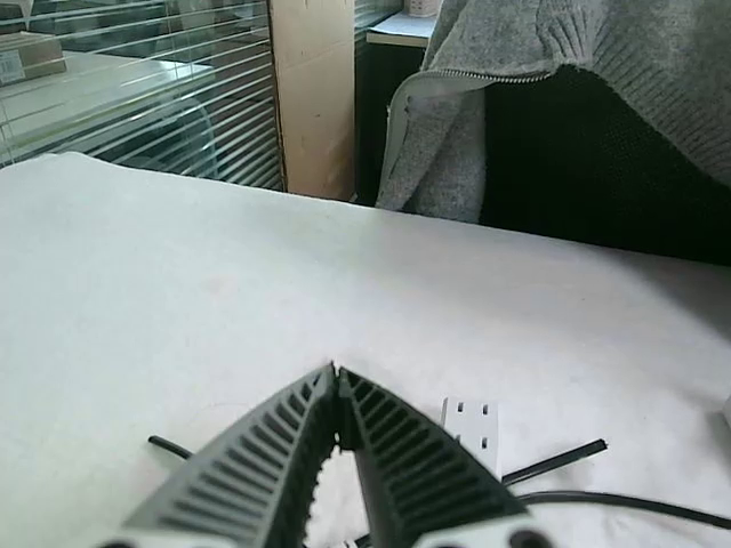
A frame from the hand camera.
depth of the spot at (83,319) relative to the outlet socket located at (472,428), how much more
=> 85 millimetres farther.
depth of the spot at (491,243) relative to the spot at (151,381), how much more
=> 148 millimetres farther.
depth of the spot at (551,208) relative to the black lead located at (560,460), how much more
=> 236 millimetres farther.
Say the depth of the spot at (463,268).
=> Looks like 410 millimetres.
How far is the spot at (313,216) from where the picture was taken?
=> 477 millimetres.
